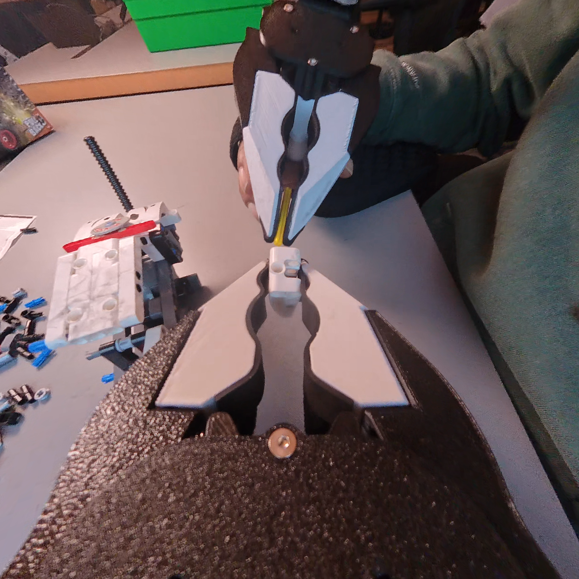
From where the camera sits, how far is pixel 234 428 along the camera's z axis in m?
0.058

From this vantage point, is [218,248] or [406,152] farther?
[406,152]

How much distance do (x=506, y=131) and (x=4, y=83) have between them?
27.76 inches

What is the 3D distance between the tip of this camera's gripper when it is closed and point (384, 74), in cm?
22.3

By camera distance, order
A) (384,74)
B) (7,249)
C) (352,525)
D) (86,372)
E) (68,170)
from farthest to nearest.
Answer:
(68,170), (7,249), (384,74), (86,372), (352,525)

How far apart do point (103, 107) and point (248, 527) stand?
69.5 cm

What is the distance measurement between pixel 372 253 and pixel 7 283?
0.364 m

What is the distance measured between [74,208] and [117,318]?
0.294 metres

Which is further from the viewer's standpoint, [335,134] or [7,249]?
[7,249]

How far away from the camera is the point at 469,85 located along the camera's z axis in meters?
0.257

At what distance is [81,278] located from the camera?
0.125 meters

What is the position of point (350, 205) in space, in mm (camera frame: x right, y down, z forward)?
(64, -87, 254)

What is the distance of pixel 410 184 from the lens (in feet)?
0.881

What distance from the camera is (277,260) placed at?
118mm

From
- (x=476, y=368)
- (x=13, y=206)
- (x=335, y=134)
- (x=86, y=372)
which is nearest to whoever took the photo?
(x=335, y=134)

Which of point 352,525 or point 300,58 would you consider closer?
point 352,525

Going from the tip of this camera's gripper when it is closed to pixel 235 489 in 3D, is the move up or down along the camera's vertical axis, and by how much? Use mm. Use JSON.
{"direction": "down", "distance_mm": 52}

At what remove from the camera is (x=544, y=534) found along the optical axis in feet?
0.402

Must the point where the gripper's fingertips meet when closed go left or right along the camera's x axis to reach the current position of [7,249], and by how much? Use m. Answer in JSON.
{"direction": "left", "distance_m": 0.315}

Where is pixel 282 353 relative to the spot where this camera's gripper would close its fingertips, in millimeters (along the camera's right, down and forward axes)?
(-5, 63, 32)

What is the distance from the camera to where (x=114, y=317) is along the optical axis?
11.4 centimetres

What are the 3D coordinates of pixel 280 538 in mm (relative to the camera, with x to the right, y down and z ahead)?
(-1, 41, 40)

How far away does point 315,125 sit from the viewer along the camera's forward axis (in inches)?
5.66

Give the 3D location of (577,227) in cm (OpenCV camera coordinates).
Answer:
(15.8, -3.4, 13.3)

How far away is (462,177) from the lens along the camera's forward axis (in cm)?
24.3

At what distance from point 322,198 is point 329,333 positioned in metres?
0.086
